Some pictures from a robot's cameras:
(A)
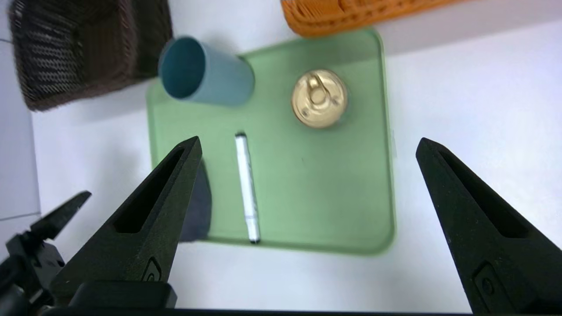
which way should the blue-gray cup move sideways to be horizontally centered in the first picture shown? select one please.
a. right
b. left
a

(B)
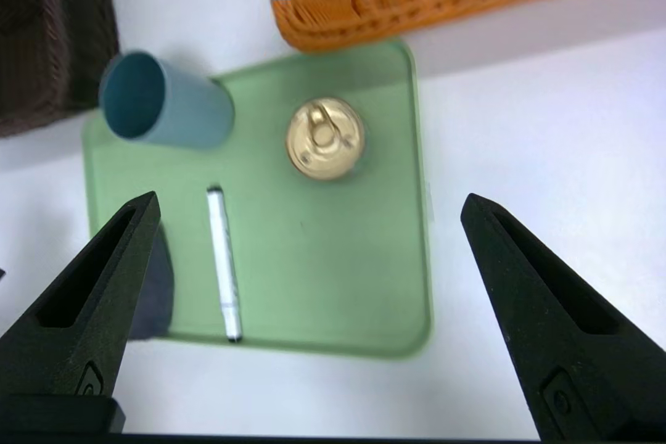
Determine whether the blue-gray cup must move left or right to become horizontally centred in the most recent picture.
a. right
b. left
a

